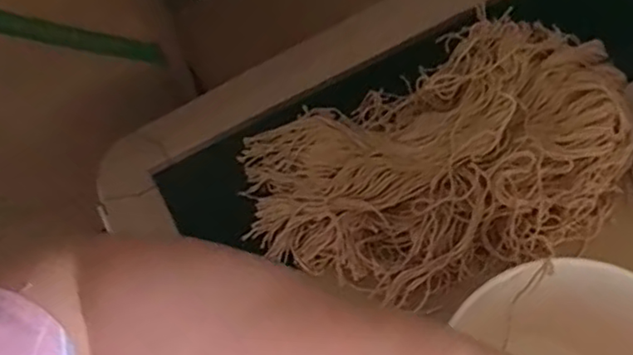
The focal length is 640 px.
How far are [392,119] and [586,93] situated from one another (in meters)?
0.155

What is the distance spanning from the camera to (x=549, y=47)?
0.533 m

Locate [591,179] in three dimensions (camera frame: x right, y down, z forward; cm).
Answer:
(21.0, 0.2, 47.9)

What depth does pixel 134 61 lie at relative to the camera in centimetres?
64.4

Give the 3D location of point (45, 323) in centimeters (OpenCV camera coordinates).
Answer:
(-12.4, 6.7, 30.4)

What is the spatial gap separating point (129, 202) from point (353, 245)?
0.203 meters

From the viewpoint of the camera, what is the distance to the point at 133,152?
57.3 centimetres

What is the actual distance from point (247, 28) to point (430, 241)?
0.614 meters

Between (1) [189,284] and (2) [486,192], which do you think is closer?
(1) [189,284]

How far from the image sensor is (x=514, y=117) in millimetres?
491

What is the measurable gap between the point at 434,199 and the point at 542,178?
85mm

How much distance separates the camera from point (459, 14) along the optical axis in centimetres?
59.0

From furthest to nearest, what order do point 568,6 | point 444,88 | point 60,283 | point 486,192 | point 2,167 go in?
1. point 2,167
2. point 568,6
3. point 444,88
4. point 486,192
5. point 60,283

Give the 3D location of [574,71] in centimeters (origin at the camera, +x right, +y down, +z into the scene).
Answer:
(20.0, -8.2, 48.8)

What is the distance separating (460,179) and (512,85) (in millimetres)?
92

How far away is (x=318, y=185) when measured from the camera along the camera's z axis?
0.503 metres

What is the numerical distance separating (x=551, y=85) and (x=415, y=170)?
126mm

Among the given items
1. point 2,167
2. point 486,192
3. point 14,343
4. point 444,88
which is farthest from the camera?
point 2,167

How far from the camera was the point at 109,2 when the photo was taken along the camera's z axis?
54.8 centimetres

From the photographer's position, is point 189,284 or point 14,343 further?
point 189,284

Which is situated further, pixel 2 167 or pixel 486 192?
pixel 2 167

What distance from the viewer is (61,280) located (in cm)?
32.0

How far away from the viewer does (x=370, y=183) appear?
1.599 ft
